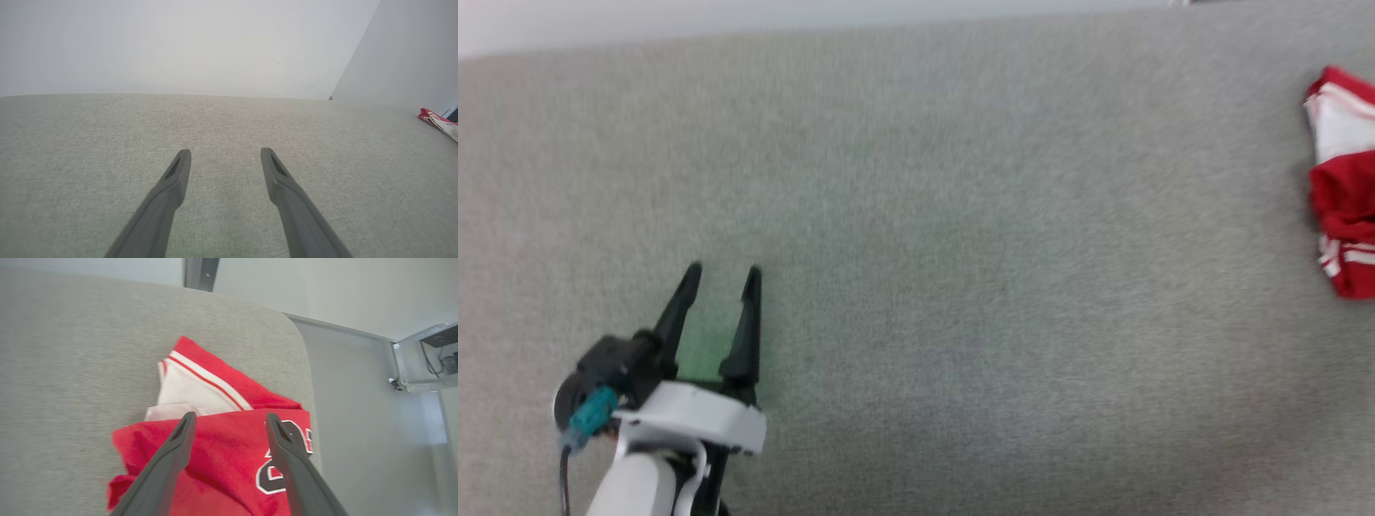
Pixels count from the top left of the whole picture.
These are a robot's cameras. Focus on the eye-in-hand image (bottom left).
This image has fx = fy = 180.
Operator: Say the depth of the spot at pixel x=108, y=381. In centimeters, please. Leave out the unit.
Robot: 19.4
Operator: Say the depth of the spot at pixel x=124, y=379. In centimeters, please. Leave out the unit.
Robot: 19.9
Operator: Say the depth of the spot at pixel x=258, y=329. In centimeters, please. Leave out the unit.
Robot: 30.0
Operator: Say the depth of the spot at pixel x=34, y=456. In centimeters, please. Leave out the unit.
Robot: 15.6
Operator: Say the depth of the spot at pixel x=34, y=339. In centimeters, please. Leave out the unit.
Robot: 18.4
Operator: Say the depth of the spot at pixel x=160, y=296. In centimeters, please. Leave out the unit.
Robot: 25.0
